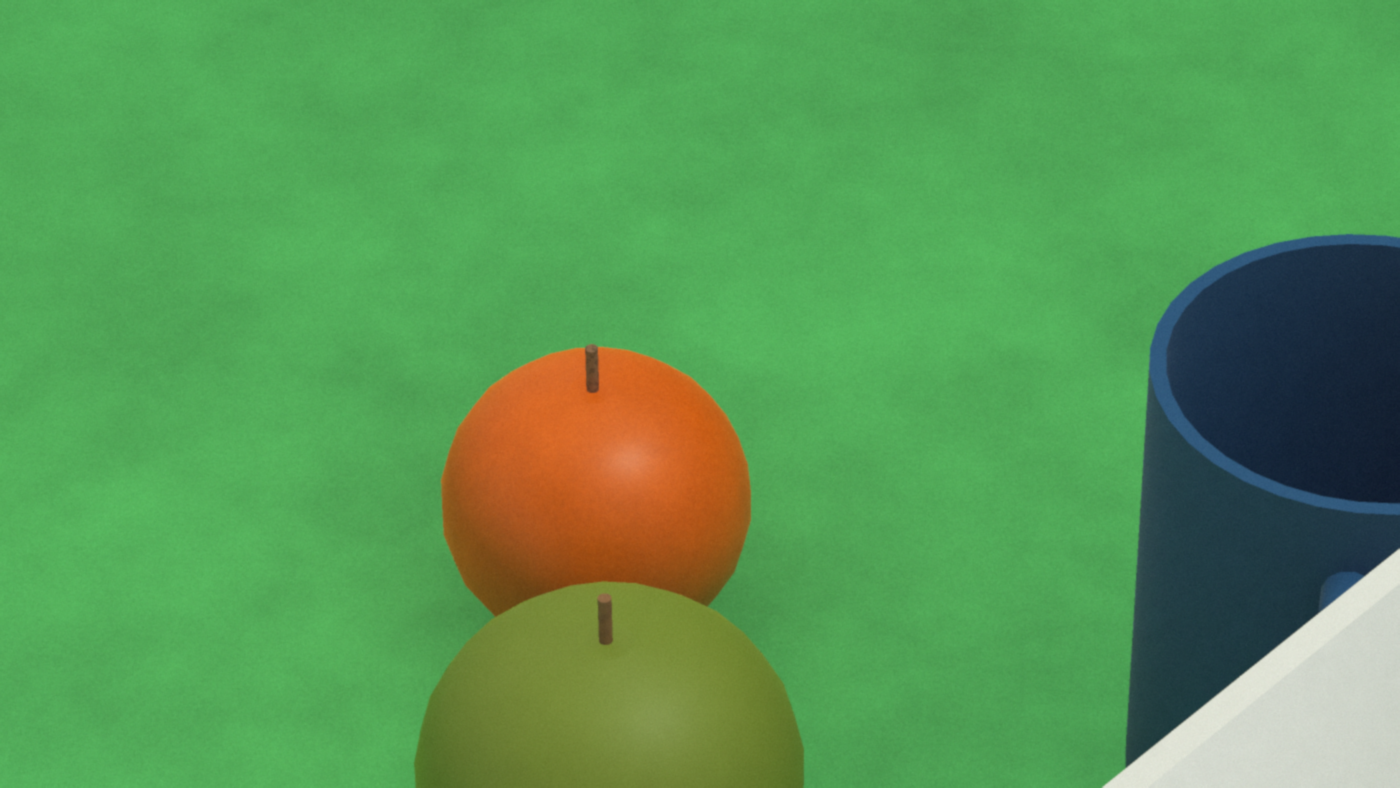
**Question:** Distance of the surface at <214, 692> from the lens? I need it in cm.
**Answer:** Around 97.0 centimetres.

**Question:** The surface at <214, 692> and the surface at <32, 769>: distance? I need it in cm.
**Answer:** Around 4.0 centimetres.

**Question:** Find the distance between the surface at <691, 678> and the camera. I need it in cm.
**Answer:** Around 87.9 centimetres.

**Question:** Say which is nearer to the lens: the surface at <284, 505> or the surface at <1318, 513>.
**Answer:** The surface at <1318, 513>.

